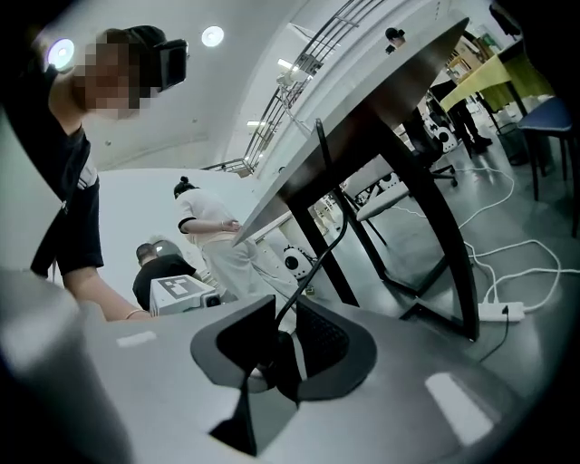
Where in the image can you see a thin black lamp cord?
[318,262]

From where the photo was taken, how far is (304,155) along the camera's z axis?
15.6 centimetres

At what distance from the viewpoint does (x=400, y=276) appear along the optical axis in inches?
26.57

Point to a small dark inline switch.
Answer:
(276,355)

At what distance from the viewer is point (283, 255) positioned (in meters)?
1.742

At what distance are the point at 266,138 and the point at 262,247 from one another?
3.850m

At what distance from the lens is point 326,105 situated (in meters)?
2.456

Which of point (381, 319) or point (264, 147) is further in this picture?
point (264, 147)

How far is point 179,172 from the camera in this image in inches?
68.82

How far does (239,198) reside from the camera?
2.132 m

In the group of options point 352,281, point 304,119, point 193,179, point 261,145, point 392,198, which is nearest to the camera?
point 392,198

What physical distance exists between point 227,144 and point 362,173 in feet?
18.714

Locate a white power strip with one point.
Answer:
[504, 314]

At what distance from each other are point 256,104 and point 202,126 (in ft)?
7.037

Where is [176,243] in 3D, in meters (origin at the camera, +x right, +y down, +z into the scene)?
(-1.362, 0.179, 1.427)

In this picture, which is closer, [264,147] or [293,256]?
[293,256]

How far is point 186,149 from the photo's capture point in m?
4.330

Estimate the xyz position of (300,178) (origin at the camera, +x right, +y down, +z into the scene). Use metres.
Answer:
(0.024, -0.085, 0.220)

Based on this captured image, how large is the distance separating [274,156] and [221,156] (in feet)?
10.568

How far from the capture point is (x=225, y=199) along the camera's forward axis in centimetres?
201.0
